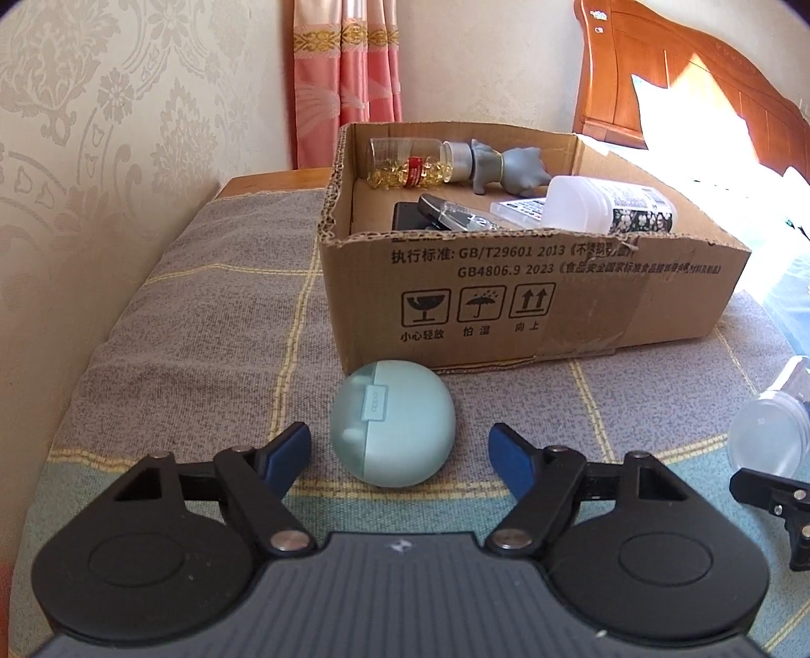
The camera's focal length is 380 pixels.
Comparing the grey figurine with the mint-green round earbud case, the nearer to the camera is the mint-green round earbud case.
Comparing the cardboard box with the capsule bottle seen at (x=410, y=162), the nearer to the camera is the cardboard box.
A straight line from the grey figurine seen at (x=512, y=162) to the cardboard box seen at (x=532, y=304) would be 0.202 meters long.
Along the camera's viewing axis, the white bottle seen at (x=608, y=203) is 0.173 meters out.
